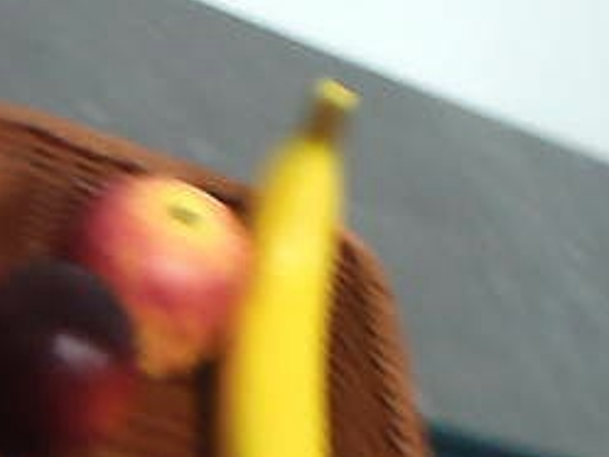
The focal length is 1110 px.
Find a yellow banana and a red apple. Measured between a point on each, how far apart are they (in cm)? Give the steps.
Yellow banana: pixel (276, 359), depth ≈ 41.2 cm
Red apple: pixel (168, 244), depth ≈ 40.0 cm
Offset across the image ≈ 5.8 cm
Depth offset = 41.2 - 40.0 = 1.2 cm
Straight-line distance = √(offset across the image² + depth offset²) = √(5.8² + 1.2²) = 5.9 cm
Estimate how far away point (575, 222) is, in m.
0.76
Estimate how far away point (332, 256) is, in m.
0.48
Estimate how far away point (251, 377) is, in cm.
40.8
